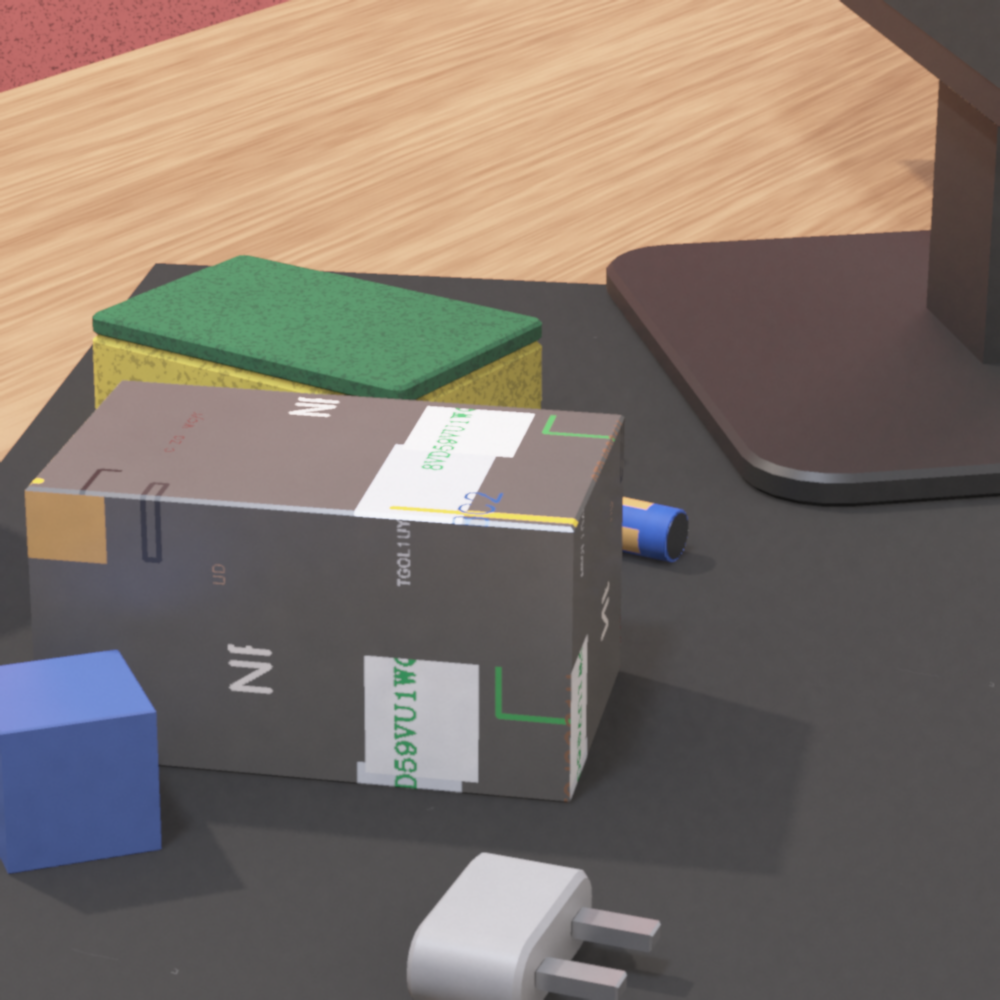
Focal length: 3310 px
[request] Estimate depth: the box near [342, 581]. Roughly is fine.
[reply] Approximately 74 centimeters.
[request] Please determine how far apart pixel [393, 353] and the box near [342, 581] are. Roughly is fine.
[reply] Approximately 19 centimeters.
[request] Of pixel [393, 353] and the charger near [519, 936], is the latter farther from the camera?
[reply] No.
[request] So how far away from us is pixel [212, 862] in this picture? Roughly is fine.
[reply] Approximately 72 centimeters.
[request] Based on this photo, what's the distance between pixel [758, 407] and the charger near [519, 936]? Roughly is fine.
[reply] Approximately 34 centimeters.
